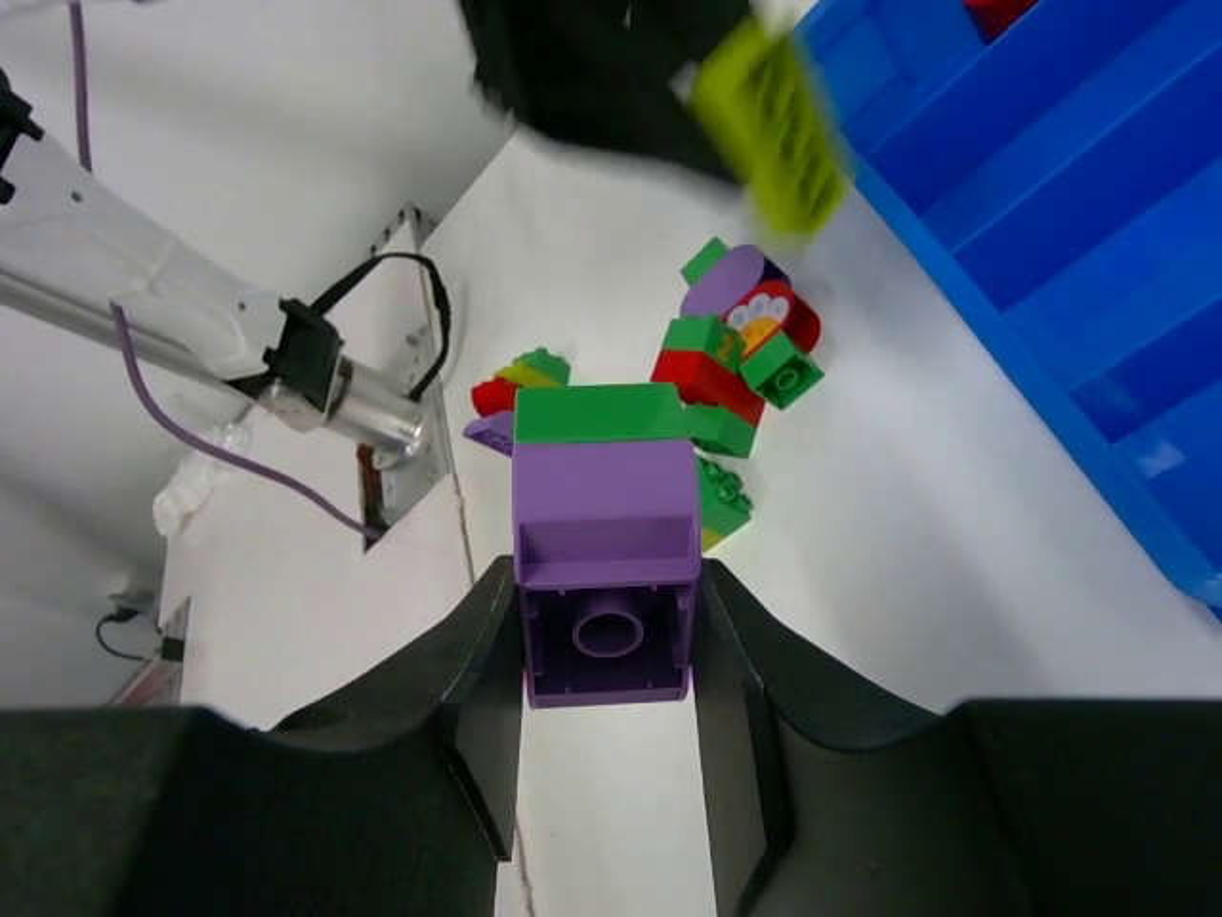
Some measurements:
Edge to edge, the purple lego at x=604, y=511 spans 3.1 centimeters.
Going straight from the green brick at x=575, y=411 to the blue tray at x=1033, y=191 covers 24.6 centimeters.
Between the green lego at x=718, y=430 and the blue tray at x=1033, y=191, the one closer to the camera is the blue tray.
Tip to tip, the green brick at x=575, y=411 measures about 3.0 centimeters.
